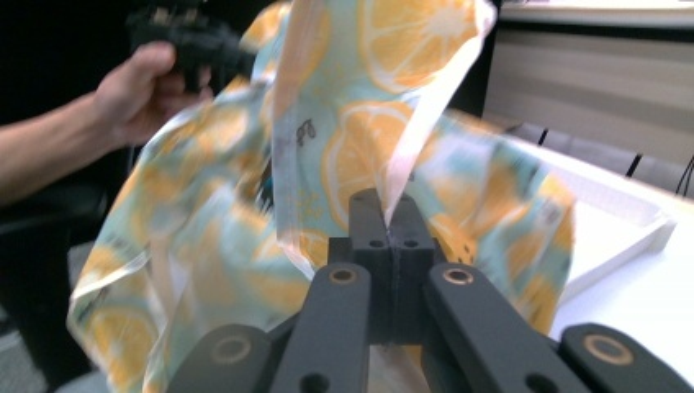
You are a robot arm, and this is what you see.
Prompt: Range to the cloth located at column 360, row 148? [metres] Just the number.
Response: 0.132

Prompt: Now find how far the cloth located at column 360, row 148 is from the tray located at column 622, row 221. [metres] Just the number.
Response: 0.380

Prompt: depth from camera for the tray located at column 622, row 221
[metres] Just the number.
Response: 0.375

Prompt: Of the two, pixel column 139, row 77 and pixel column 392, row 195, which is closest to the camera?
Response: pixel column 392, row 195

Prompt: If you measured straight from pixel column 540, row 95 to pixel column 316, row 45 with a ruler, what would you get? [metres] Just the number.
Response: 1.660

